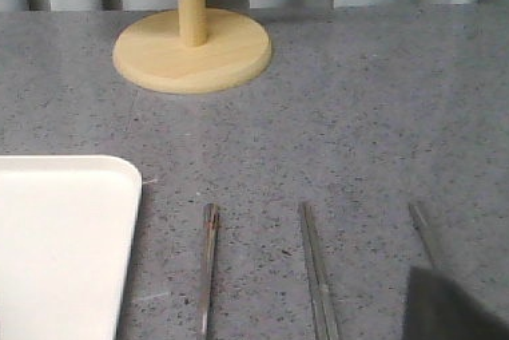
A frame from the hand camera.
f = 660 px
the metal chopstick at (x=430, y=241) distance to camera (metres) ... 0.409
